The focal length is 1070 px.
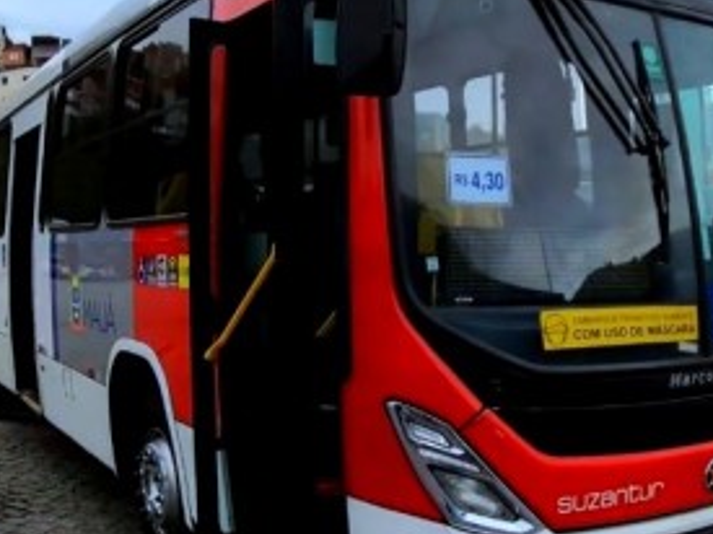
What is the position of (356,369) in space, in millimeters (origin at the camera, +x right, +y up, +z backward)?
(-2, -324, -3388)

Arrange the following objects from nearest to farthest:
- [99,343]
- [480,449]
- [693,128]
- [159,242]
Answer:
[480,449] → [693,128] → [159,242] → [99,343]

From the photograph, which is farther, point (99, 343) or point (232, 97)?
point (99, 343)

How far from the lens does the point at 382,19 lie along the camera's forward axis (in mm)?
3151

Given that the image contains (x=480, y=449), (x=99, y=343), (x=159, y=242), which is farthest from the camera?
(x=99, y=343)

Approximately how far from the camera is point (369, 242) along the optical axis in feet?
11.0

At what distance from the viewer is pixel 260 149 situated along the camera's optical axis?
4080mm

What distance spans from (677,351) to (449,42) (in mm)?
1298

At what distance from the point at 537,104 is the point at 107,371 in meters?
3.15

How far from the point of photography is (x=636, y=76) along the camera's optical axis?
3.78 meters

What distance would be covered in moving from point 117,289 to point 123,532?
1.54 metres

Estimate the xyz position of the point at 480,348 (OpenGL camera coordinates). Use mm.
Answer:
(382, -252, -3310)

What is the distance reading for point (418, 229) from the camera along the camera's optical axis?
11.1ft

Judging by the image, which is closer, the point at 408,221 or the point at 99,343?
the point at 408,221

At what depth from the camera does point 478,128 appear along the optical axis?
138 inches

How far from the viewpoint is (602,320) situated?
353 cm

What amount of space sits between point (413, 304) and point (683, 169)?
1.18m

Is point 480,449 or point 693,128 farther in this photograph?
point 693,128

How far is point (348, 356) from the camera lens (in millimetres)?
3405

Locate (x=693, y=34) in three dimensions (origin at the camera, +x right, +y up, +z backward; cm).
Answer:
(127, 87, -408)

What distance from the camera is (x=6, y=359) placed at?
29.3ft

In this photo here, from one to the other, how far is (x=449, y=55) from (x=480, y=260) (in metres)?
0.68

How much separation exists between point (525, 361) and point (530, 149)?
2.37 ft
